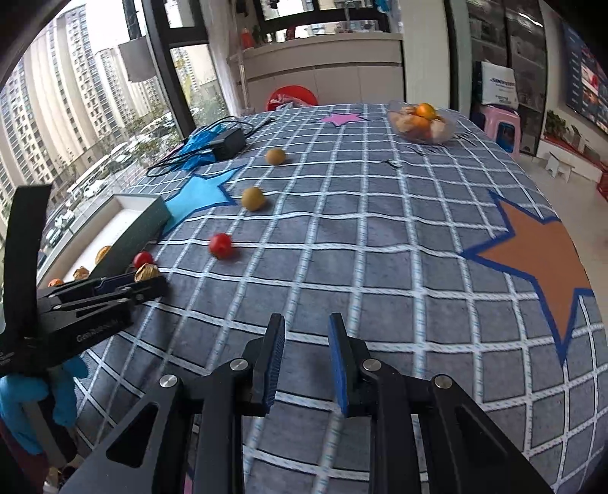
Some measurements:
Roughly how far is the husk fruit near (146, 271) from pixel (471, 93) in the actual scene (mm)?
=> 1737 millimetres
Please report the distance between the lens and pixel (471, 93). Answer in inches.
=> 35.7 inches
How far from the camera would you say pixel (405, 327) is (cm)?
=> 13.2 centimetres
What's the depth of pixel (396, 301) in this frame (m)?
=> 0.145 metres
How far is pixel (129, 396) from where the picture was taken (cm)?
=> 11.9 centimetres
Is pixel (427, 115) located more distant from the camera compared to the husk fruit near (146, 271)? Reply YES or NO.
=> YES
